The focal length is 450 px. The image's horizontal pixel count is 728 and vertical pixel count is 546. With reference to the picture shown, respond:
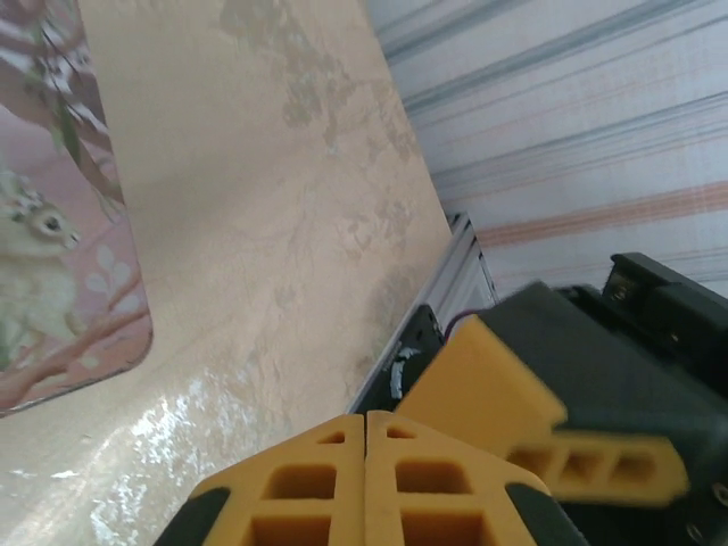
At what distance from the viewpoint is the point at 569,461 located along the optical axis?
10.1cm

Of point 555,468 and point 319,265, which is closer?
point 555,468

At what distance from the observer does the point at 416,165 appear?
0.568 meters

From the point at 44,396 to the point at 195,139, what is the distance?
0.207 metres

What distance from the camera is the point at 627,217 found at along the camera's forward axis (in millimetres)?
582

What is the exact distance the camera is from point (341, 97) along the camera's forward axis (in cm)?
45.2

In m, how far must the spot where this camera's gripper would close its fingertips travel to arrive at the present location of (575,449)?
0.046

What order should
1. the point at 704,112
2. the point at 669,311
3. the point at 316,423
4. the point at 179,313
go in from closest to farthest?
the point at 669,311 < the point at 179,313 < the point at 316,423 < the point at 704,112

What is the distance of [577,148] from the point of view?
1.839ft

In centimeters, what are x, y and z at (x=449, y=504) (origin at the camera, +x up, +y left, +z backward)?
(-3.1, -1.2, -5.8)

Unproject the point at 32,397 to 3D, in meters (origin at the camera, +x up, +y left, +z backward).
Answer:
(-0.041, 0.106, -0.142)

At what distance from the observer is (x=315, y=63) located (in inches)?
16.66

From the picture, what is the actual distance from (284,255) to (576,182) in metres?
0.427

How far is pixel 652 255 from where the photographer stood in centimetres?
59.5

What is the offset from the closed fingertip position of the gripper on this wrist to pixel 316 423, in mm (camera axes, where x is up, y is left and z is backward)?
(-92, 36, -271)

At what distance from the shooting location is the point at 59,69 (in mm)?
160

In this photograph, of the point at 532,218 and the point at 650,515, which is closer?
the point at 650,515

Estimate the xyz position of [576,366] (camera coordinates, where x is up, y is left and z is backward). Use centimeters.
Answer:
(-2.2, -4.9, -10.0)

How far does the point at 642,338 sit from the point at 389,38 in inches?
22.27

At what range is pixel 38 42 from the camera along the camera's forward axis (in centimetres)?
15.5

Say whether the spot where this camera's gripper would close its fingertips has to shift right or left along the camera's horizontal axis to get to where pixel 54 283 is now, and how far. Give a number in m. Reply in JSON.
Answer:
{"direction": "left", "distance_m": 0.106}

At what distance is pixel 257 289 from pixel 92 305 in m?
0.174

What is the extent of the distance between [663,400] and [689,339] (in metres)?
0.035

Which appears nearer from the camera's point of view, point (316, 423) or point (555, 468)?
point (555, 468)

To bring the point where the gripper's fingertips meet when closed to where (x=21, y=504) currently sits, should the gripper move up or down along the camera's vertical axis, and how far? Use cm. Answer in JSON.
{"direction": "down", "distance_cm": 7.4}

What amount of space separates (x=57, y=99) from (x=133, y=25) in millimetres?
155

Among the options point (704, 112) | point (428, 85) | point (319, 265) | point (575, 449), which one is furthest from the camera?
point (428, 85)
